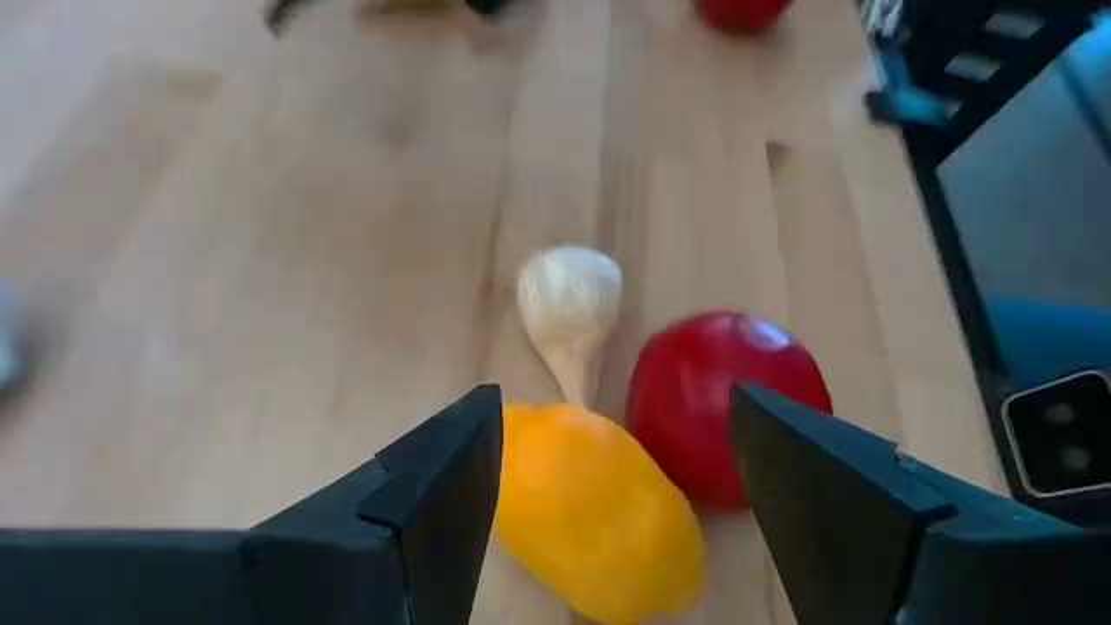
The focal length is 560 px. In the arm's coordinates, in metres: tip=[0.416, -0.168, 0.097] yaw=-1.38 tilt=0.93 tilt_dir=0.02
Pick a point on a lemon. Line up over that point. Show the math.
Lemon: pixel (599, 511)
Going straight down, the gripper lands at: (552, 491)
Error right in the picture ≈ 0.012 m
Error up in the picture ≈ -0.004 m
Picture right, in the arm's axes = (cos(yaw), sin(yaw)) = (cos(-1.38), sin(-1.38)) = (0.190, -0.982)
Picture up, in the arm's axes = (-sin(yaw), cos(yaw)) = (0.982, 0.190)
Move = error right * picture right + error up * picture up = 0.012 * (0.190, -0.982) + (-0.004) * (0.982, 0.190) = (-0.002, -0.013) m
Goal = tip + move = (0.416, -0.168) + (-0.002, -0.013) = (0.414, -0.181) m
Distance to move = sqrt((-0.002)^2 + (-0.013)^2) = 0.013 m
Already lined up (within 0.02 m)? 0.013 < 0.02, so yes
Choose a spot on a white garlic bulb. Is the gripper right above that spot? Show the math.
White garlic bulb: pixel (571, 301)
Going straight down, the gripper lands at: (552, 491)
Error right in the picture ≈ 0.007 m
Error up in the picture ≈ 0.070 m
Picture right, in the arm's axes = (cos(yaw), sin(yaw)) = (cos(-1.38), sin(-1.38)) = (0.190, -0.982)
Picture up, in the arm's axes = (-sin(yaw), cos(yaw)) = (0.982, 0.190)
Move = error right * picture right + error up * picture up = 0.007 * (0.190, -0.982) + 0.070 * (0.982, 0.190) = (0.070, 0.006) m
Goal = tip + move = (0.416, -0.168) + (0.070, 0.006) = (0.486, -0.162) m
Distance to move = sqrt(0.070^2 + 0.006^2) = 0.070 m
Lined up (within 0.02 m)? 0.070 >= 0.02, so no
